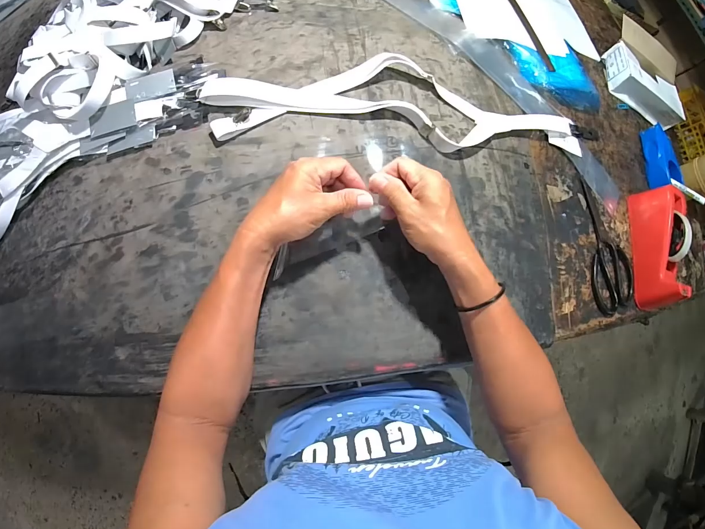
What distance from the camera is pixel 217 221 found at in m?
0.400

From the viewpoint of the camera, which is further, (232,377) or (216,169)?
(216,169)

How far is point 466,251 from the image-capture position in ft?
1.075

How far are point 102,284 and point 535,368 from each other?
511 mm

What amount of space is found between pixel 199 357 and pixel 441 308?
28.7cm

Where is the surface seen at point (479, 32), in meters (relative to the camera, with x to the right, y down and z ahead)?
(0.226, -0.399, 0.483)

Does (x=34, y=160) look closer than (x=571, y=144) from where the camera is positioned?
Yes

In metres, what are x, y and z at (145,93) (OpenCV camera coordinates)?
(-0.270, -0.234, 0.373)

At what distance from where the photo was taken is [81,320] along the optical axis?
35.1cm

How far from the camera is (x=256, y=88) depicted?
418mm

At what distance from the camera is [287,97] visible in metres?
0.422

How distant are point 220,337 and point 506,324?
11.08 inches

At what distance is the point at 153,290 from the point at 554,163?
604mm

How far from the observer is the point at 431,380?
0.483 meters

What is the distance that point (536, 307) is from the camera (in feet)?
1.448

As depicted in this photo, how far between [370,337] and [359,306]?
0.038 m

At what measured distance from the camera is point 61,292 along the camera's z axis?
1.146 feet

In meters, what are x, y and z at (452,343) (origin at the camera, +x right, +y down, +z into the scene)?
(0.126, 0.097, 0.422)

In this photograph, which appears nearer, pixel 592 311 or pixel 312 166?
pixel 312 166

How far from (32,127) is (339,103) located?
0.430 m

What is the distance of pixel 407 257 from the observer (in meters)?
0.432
